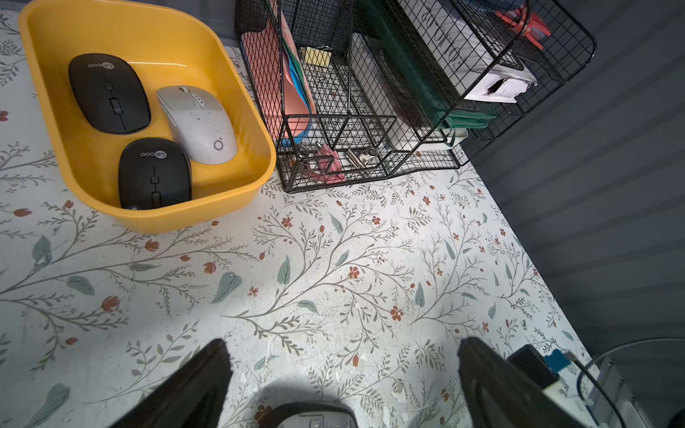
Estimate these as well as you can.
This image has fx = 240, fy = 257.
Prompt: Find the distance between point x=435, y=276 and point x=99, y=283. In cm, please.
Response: Estimated: 38.9 cm.

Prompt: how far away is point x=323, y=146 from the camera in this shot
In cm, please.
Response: Around 34.6 cm.

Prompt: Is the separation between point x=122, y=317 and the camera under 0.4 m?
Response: Yes.

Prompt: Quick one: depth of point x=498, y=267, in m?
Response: Point x=498, y=267 sits about 0.441 m away.

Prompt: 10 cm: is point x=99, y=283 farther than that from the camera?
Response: Yes.

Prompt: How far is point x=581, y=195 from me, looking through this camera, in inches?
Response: About 18.1 in.

